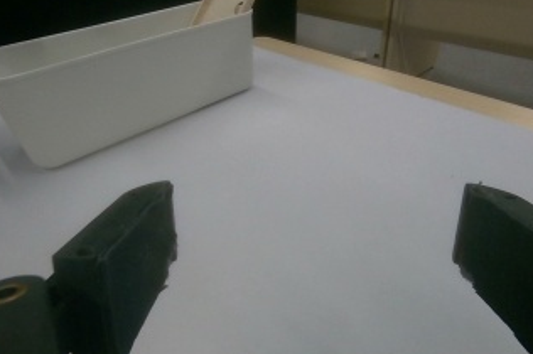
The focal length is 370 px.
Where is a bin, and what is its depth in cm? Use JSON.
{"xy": [117, 101], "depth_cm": 34.5}
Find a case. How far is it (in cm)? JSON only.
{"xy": [230, 0], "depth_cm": 45.1}
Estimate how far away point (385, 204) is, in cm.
28.9
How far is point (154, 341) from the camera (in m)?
0.208
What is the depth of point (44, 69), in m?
0.294
